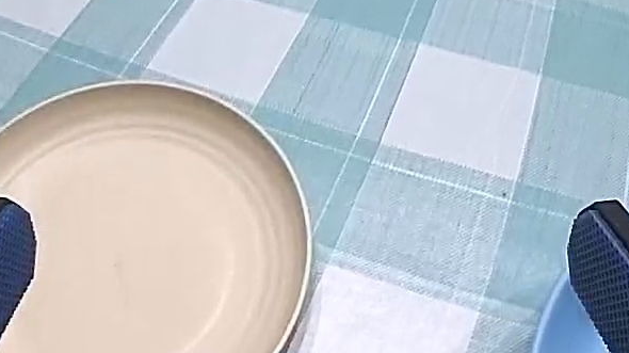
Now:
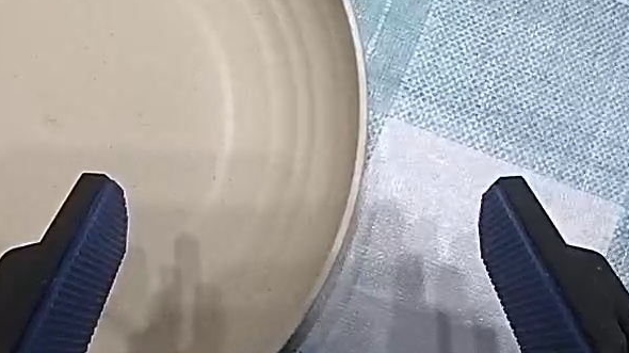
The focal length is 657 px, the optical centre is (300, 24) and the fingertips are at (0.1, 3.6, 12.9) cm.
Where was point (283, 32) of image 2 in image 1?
[263, 215]
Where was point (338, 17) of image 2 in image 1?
[297, 206]
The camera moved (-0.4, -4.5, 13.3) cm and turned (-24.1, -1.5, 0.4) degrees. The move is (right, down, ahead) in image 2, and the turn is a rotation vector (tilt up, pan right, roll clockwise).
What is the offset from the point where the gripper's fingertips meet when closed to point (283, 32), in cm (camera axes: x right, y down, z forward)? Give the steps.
Match in image 1: (263, 215)
Lens distortion: too large to triangulate
Depth ≈ 18.8 cm
Right of the camera = (x − centre x) × depth / focal length = (283 − 300) × 18.8 / 657 = -0.5 cm
Down from the camera = (y − centre y) × depth / focal length = (32 − 24) × 18.8 / 657 = 0.2 cm
Offset = (right, down, depth) − fingertips = (-0.5, 0.2, 18.8) − (0.1, 3.6, 12.9) = (-0.6, -3.4, 5.9) cm
Is that point where the fingertips would close? no
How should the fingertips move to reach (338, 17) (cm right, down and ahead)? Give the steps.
Match in image 1: (297, 206)
Lens distortion: small
Without the rotation = (297, 206) rotated by (24.1, 1.5, -0.4) degrees = (315, -76)
Disparity in y = -76 − 17 = -93 px
Pixels from centre = -76 − 24 = -100 px
Depth = (focal length × move down − pixels from centre × move ahead) / disparity = (657 × (-4.5) − (-100) × 13.3) / (-93) = (-2956.5 − (-1330)) / (-93) = -1626.5 / (-93) = 17.5 cm
Right of the camera = (x − centre x) × depth / focal length = (338 − 300) × 17.5 / 657 = 1.0 cm
Down from the camera = (y − centre y) × depth / focal length = (17 − 24) × 17.5 / 657 = -0.2 cm
Offset = (right, down, depth) − fingertips = (1.0, -0.2, 17.5) − (0.1, 3.6, 12.9) = (0.9, -3.8, 4.6) cm
Is that point where the fingertips would close? no
